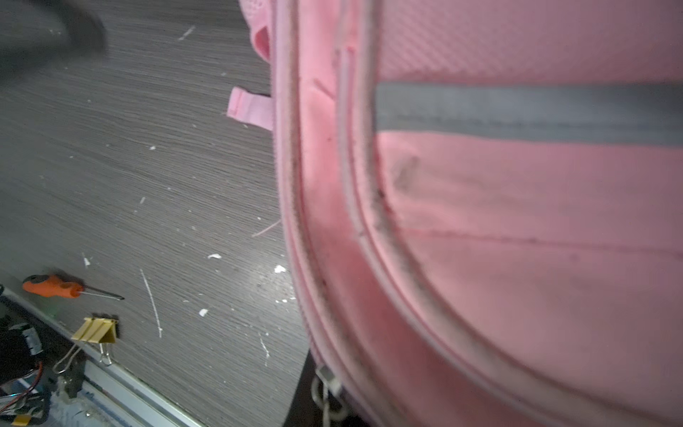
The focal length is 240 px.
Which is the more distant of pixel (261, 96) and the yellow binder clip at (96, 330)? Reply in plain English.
I'd go with the yellow binder clip at (96, 330).
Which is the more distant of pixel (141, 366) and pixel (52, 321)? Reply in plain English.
I'd go with pixel (52, 321).
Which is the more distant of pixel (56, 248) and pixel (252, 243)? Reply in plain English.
I'd go with pixel (56, 248).
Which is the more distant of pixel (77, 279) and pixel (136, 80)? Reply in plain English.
I'd go with pixel (77, 279).
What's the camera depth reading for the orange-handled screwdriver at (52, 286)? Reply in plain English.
I'd estimate 309 mm.
